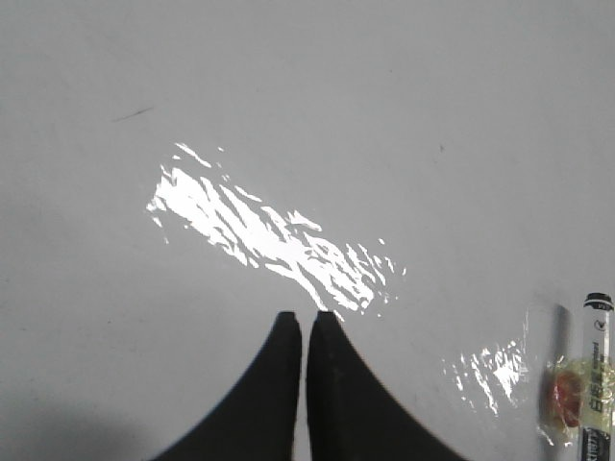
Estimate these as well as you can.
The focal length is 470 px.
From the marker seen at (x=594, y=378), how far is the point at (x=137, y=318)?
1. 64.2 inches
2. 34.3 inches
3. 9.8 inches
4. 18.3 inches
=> 3.
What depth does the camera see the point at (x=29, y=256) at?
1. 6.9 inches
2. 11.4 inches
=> 1.
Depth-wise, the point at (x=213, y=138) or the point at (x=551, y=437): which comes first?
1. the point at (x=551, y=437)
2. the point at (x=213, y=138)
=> 2.
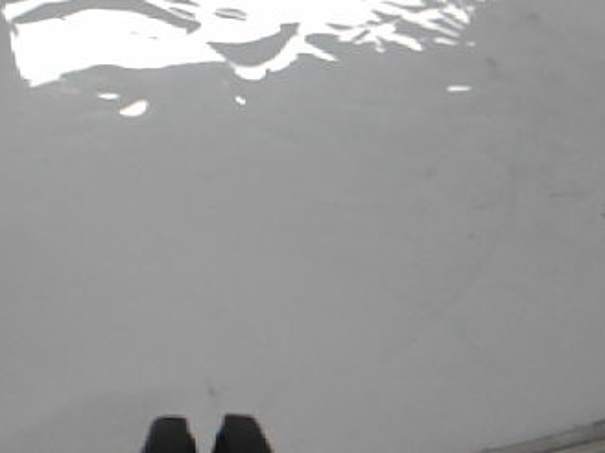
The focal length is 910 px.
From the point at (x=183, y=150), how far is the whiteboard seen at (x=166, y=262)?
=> 0.9 inches.
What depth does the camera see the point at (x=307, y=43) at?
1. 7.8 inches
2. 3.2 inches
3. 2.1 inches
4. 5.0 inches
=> 1.
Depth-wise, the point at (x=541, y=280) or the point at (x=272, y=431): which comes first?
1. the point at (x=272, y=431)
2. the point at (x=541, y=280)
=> 1.
